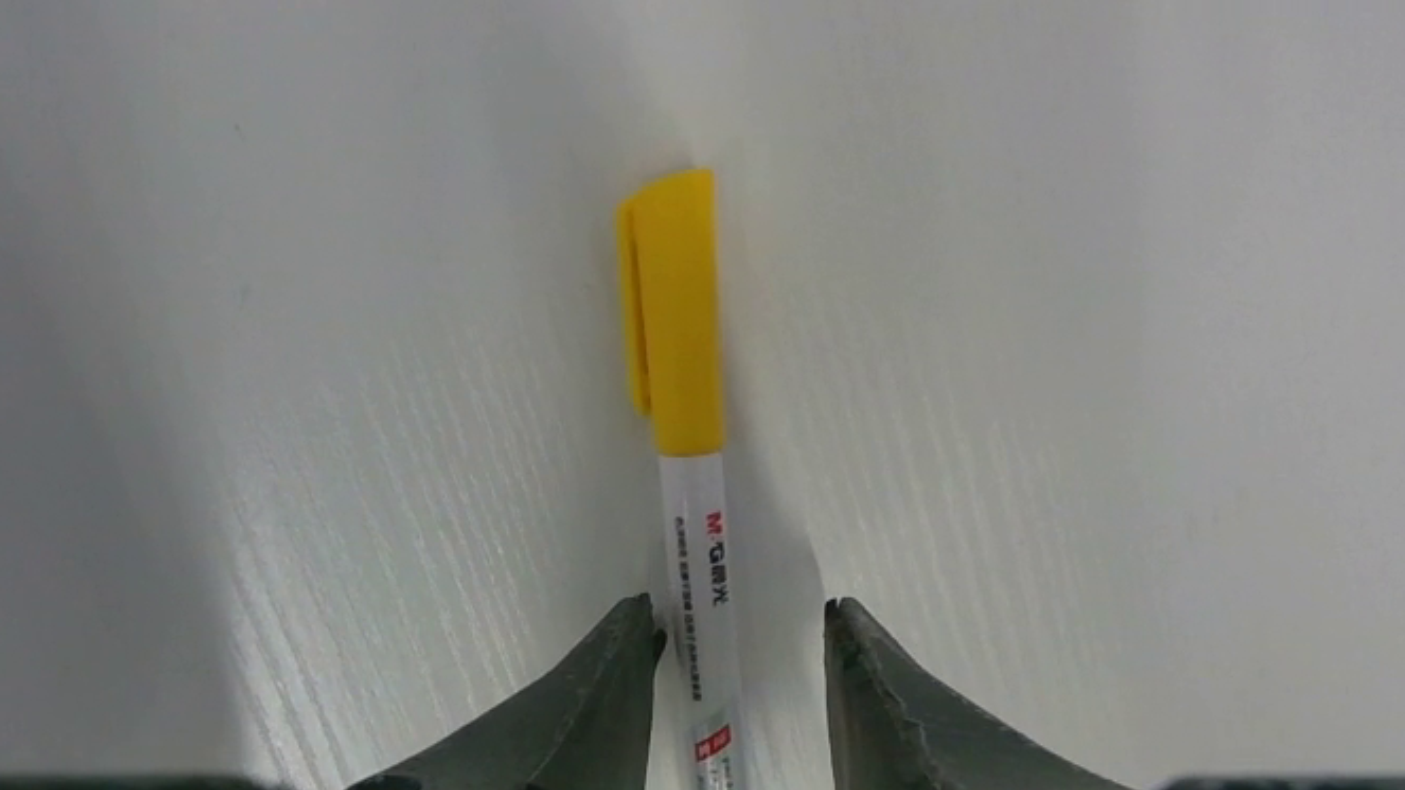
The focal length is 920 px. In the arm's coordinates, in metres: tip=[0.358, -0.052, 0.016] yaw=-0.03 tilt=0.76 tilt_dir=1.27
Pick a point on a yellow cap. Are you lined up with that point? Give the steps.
Yellow cap: pixel (662, 221)
Going straight down, the gripper lands at: (738, 614)
Offset right in the image: about -0.012 m
Offset up in the image: about 0.061 m
Image right, in the arm's axes = (cos(yaw), sin(yaw)) = (cos(-0.03), sin(-0.03)) = (1.000, -0.030)
Image up, in the arm's axes = (-sin(yaw), cos(yaw)) = (0.030, 1.000)
Move = offset right * image right + offset up * image up = -0.012 * (1.000, -0.030) + 0.061 * (0.030, 1.000) = (-0.010, 0.061) m
Goal = tip + move = (0.358, -0.052) + (-0.010, 0.061) = (0.348, 0.009) m
Distance to move = sqrt((-0.010)^2 + 0.061^2) = 0.062 m
Lined up (within 0.02 m)? 0.062 >= 0.02, so no
